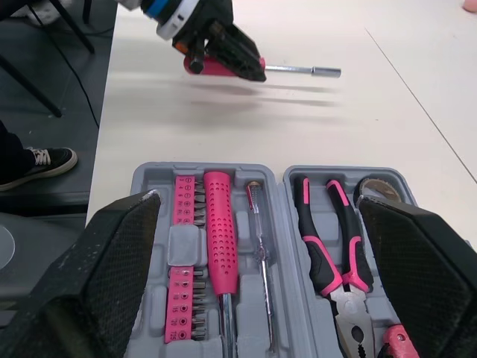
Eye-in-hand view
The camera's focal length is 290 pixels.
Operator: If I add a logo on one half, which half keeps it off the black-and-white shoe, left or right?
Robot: Right
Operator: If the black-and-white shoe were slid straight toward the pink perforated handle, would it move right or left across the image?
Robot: Right
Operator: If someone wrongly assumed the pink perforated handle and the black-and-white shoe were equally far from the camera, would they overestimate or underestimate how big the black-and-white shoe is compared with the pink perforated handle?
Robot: Underestimate
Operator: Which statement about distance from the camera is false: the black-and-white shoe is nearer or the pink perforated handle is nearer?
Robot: The black-and-white shoe is nearer
